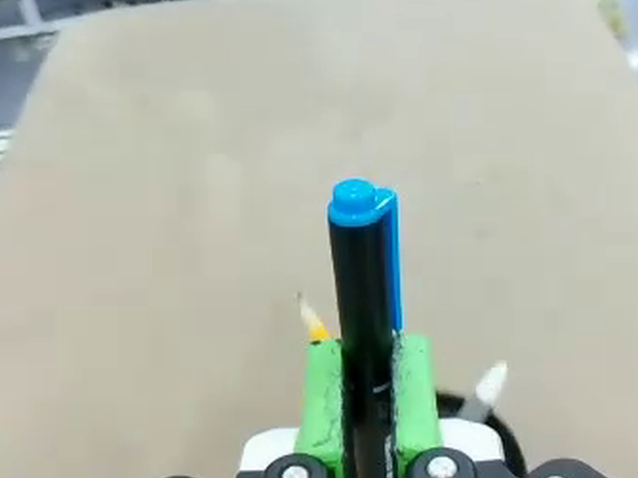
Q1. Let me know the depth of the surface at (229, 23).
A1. The surface at (229, 23) sits about 27.6 in away.

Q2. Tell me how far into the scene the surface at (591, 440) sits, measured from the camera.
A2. Somewhere near 14.6 in.

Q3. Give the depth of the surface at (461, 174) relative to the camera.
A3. Its depth is about 20.6 in.

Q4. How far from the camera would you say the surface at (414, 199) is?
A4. It's 20.0 in away.

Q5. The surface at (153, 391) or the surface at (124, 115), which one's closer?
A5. The surface at (153, 391) is nearer.

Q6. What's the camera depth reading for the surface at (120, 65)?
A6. Approximately 26.2 in.

